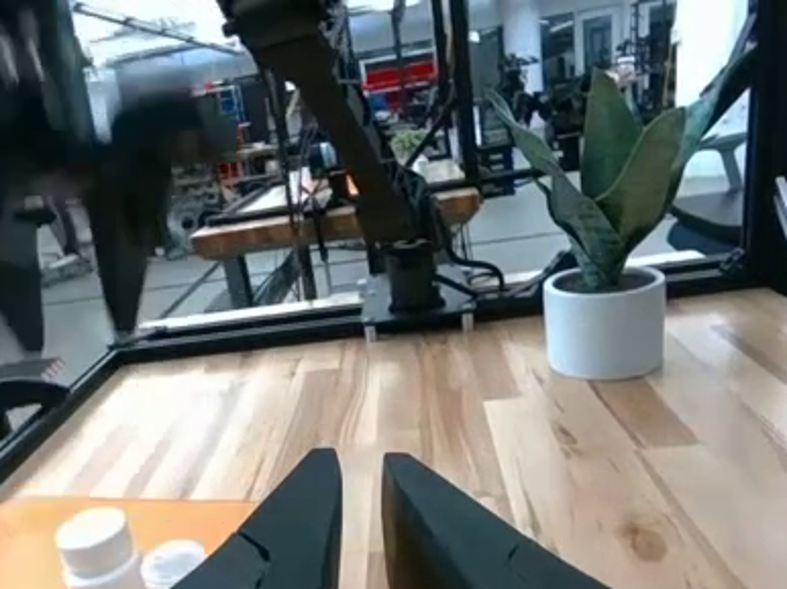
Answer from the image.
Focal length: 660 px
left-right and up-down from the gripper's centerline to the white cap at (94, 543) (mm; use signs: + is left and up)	119, -141
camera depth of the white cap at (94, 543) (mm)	336
